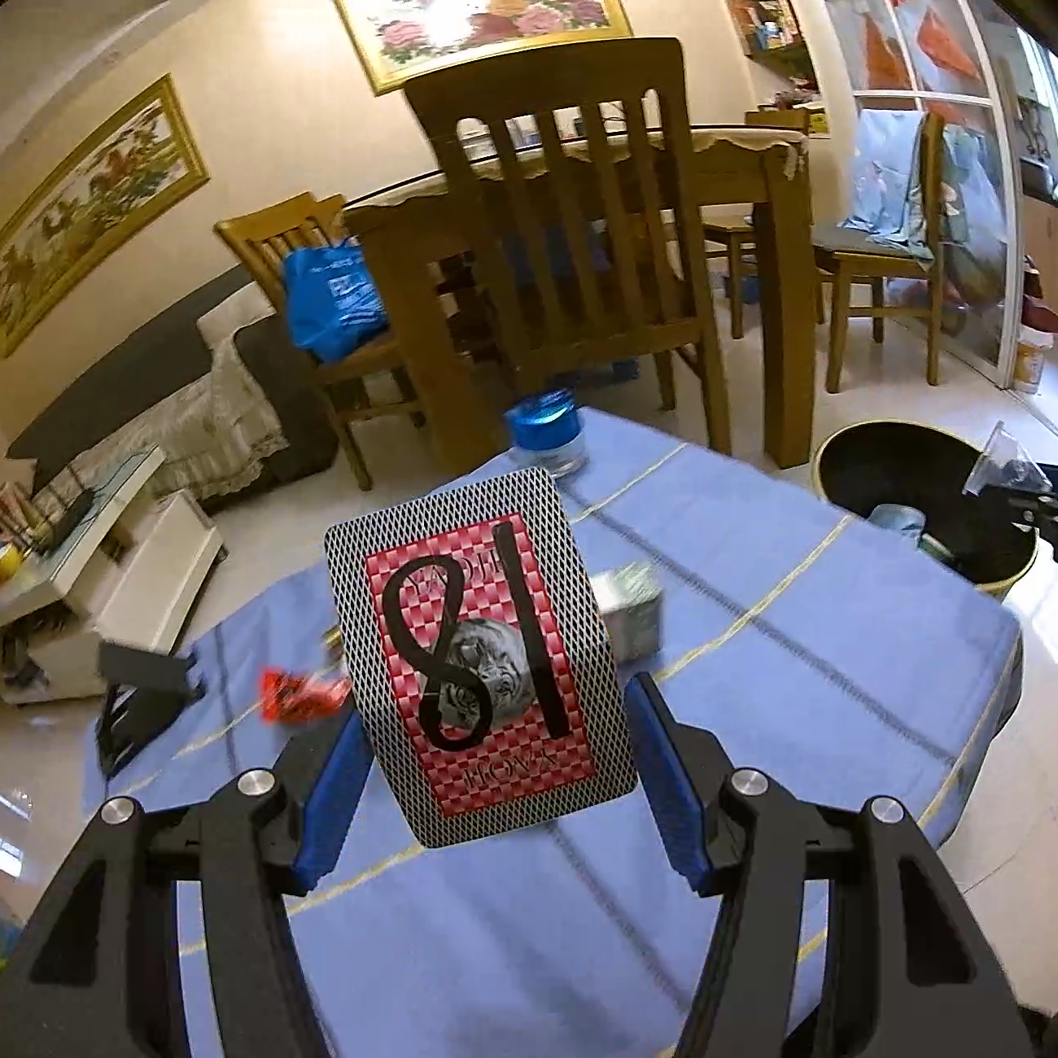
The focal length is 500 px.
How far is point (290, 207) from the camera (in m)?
1.101
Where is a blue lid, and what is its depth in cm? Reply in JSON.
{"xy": [544, 420], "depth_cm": 39.4}
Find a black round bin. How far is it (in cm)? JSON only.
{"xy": [883, 461], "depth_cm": 41.7}
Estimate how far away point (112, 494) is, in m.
1.032
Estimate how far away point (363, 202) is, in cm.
62.4
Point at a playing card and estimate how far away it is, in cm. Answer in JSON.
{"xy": [476, 640], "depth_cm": 10.1}
